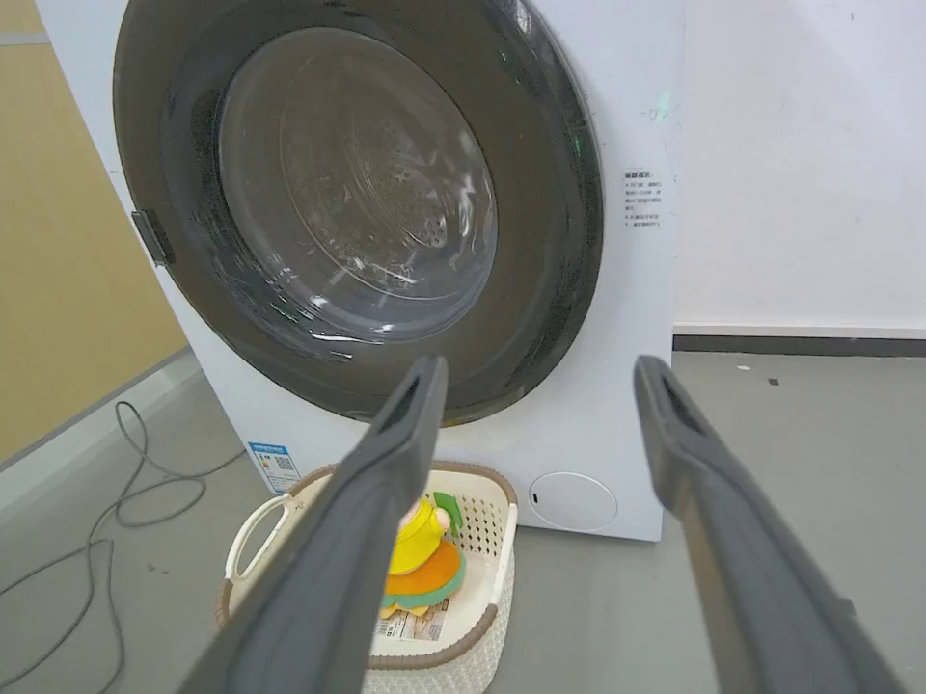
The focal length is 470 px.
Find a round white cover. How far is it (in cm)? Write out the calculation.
Location: (573, 502)
Endpoints: (529, 494), (617, 509)
Span in pixels = √((617 - 529)² + (509 - 494)²) = 89 px
Physical span ≈ 11.5 cm
Distance = focal length × physical span / span in pixels = 470 × 11.5 / 89 = 60.7 cm
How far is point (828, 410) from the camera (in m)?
0.84
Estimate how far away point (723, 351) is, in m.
1.02
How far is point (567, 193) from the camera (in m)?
0.37
